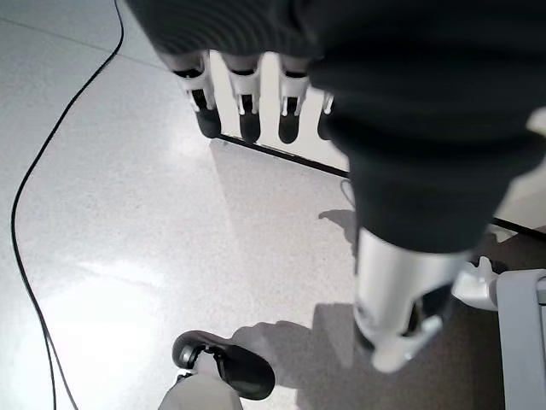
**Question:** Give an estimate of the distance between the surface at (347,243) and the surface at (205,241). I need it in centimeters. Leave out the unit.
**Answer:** 31.2

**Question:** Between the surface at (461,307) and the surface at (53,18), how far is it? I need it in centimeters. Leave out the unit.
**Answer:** 122.5

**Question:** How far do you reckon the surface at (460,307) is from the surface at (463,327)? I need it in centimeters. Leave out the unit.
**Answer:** 3.9

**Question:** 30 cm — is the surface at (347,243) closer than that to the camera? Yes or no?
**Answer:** No.

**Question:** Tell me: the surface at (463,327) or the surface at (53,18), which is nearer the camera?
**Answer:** surface at (463,327)

